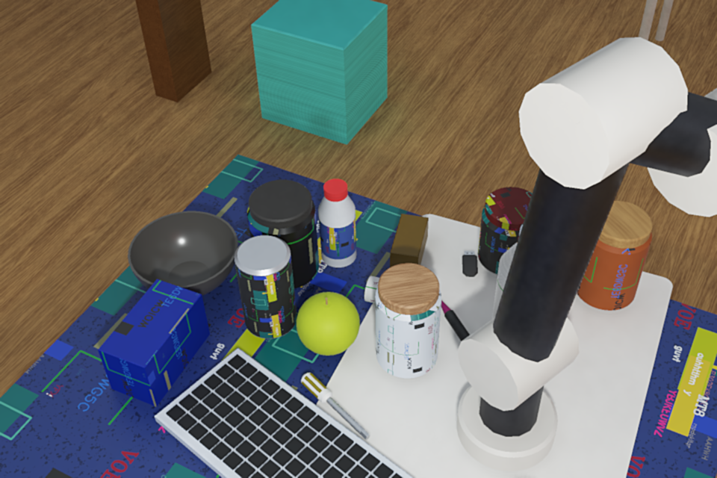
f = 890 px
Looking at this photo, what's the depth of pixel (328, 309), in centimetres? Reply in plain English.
Depth: 104.7 cm.
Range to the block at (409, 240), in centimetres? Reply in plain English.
The block at (409, 240) sits about 117.2 cm away.
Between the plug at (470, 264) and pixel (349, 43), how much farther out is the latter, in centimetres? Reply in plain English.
My estimate is 121.4 cm.
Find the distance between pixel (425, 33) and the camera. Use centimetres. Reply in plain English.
Depth: 302.5 cm.
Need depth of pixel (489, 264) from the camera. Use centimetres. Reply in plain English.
Roughly 116.7 cm.
